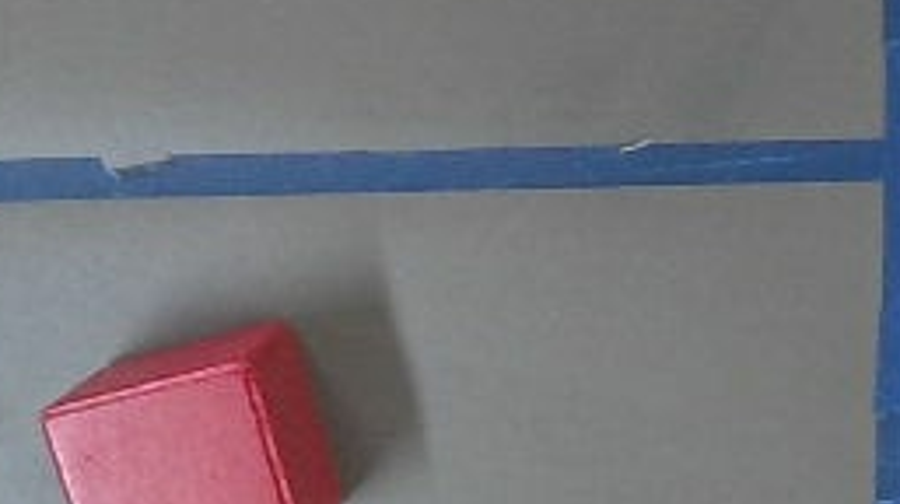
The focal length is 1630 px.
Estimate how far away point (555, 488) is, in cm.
40.7
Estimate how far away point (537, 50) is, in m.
0.382
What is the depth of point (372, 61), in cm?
38.3
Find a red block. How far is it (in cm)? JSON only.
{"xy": [187, 449], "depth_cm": 35.3}
